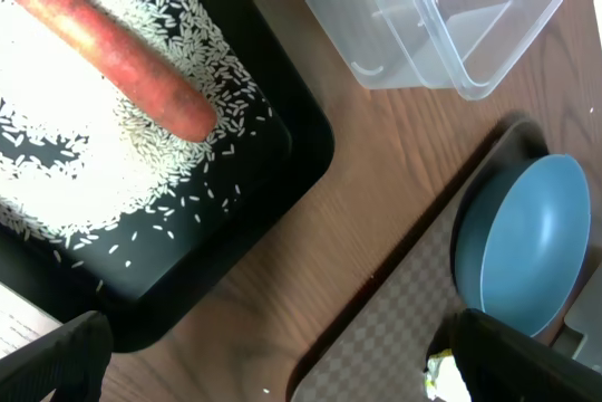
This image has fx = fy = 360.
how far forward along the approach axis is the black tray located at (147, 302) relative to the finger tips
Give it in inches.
approximately 4.2 inches
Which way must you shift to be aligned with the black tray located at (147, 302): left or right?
left
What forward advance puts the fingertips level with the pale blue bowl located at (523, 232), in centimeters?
approximately 29.5 centimeters
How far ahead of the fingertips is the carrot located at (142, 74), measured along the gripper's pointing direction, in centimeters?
approximately 12.5 centimeters
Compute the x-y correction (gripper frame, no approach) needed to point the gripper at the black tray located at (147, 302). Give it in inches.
left by 3.3 inches, down by 3.4 inches
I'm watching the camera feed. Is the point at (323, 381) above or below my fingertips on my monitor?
below
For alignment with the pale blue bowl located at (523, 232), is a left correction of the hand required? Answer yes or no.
no
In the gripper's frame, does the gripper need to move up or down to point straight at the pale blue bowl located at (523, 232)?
down
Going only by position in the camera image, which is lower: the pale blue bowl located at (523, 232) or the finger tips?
the finger tips
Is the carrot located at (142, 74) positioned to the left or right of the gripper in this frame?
left
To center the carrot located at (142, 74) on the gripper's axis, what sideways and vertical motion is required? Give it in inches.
left by 2.8 inches, up by 1.9 inches
